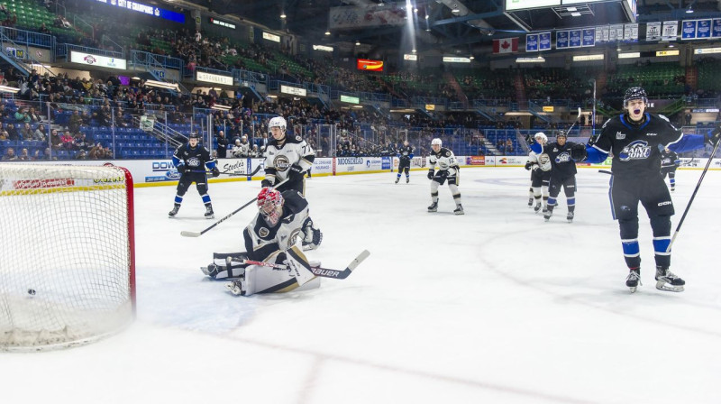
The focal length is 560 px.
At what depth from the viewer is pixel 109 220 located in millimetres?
4562

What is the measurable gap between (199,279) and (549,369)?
117 inches

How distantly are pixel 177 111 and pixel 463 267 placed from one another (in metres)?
13.7

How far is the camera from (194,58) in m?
24.7

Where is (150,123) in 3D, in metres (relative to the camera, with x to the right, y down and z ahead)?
(-5.57, -2.09, 14.70)

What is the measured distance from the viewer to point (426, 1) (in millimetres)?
26797

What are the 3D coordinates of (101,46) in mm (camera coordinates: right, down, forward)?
(-9779, -5868, 20969)

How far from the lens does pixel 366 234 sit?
719 cm

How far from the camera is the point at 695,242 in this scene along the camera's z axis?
658 centimetres

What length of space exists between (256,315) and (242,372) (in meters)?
0.95

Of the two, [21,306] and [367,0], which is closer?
[21,306]

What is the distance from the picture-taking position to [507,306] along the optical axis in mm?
3885

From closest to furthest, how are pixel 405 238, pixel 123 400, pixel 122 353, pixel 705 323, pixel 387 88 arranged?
pixel 123 400 < pixel 122 353 < pixel 705 323 < pixel 405 238 < pixel 387 88

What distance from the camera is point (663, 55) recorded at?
3731 cm

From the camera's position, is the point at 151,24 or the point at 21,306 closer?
the point at 21,306

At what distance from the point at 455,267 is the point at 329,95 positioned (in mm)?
28382

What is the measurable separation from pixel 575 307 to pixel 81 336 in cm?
313

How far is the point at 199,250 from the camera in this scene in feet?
19.7

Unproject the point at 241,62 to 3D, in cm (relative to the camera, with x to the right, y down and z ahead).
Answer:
(-603, -708, 2825)

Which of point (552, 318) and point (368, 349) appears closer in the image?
point (368, 349)

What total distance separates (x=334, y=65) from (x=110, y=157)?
83.9ft

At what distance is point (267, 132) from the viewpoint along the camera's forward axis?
19.1m

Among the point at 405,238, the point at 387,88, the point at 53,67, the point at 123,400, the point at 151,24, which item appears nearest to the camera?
the point at 123,400
